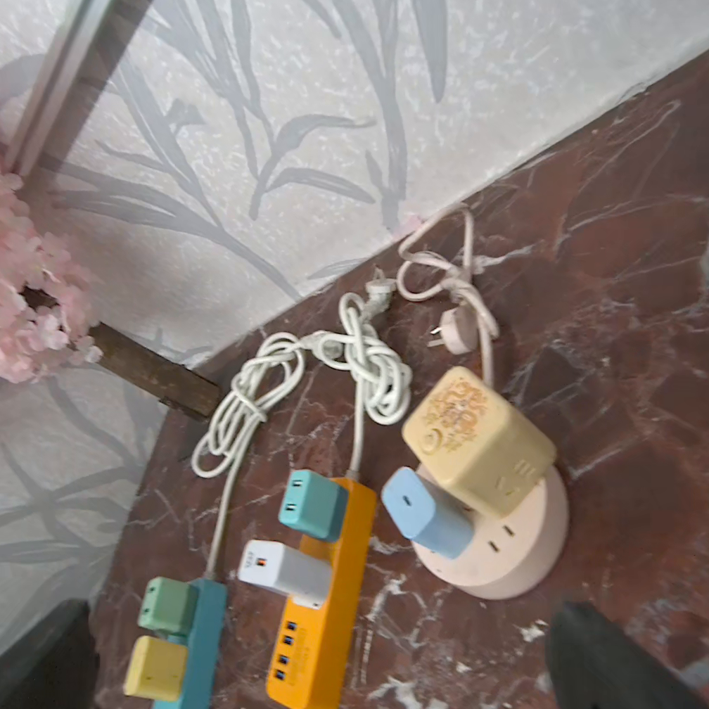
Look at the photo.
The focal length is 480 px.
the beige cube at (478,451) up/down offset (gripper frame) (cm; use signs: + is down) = 7.2
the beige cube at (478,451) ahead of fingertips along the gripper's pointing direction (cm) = 14.4
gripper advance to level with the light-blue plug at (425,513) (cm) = 14.8
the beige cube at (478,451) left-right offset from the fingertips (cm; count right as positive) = 8.3
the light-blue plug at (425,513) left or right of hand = right
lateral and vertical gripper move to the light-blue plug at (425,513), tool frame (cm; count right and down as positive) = [6.0, 11.7]
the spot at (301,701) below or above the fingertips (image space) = below
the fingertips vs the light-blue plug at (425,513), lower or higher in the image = lower
